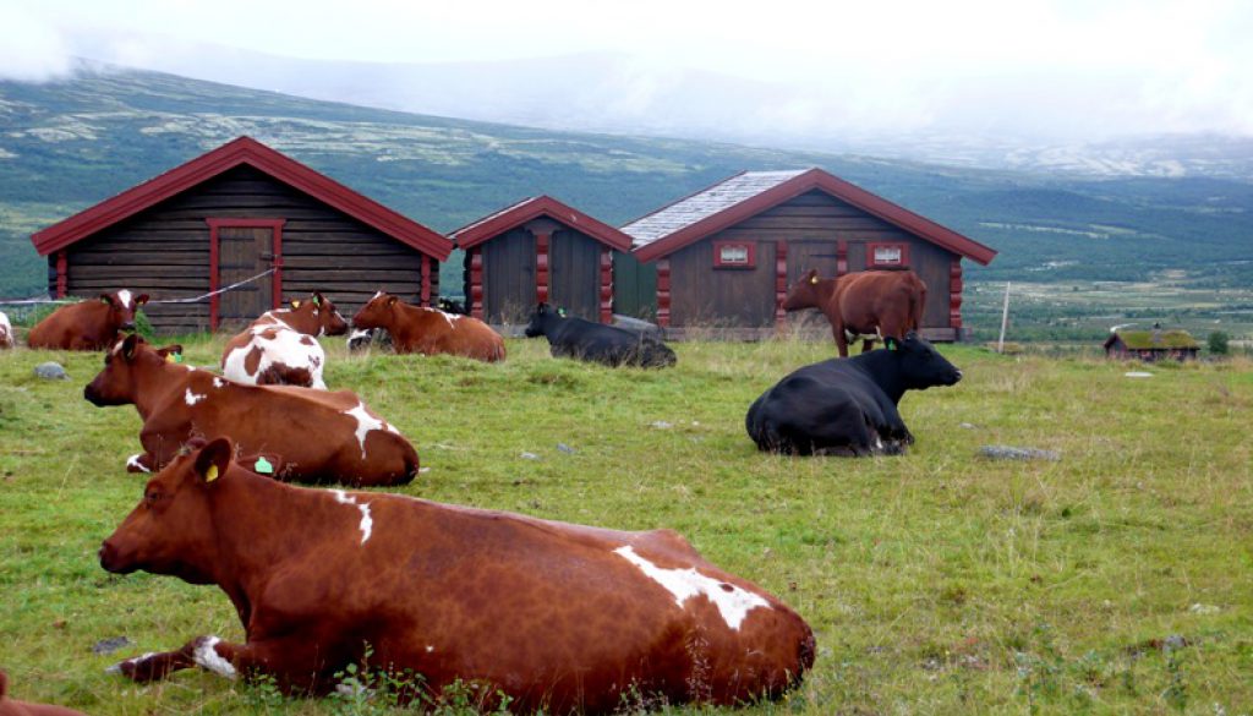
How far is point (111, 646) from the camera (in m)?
7.395
